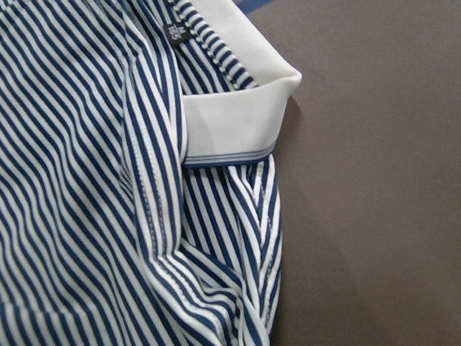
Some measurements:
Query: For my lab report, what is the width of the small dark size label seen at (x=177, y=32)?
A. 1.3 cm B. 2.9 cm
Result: A.
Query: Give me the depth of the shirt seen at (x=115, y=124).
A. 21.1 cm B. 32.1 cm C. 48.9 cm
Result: A.
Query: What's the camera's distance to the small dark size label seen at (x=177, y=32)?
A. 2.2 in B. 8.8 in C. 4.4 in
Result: B.
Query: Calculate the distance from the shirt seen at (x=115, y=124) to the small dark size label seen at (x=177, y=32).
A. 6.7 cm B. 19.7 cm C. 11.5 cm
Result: A.
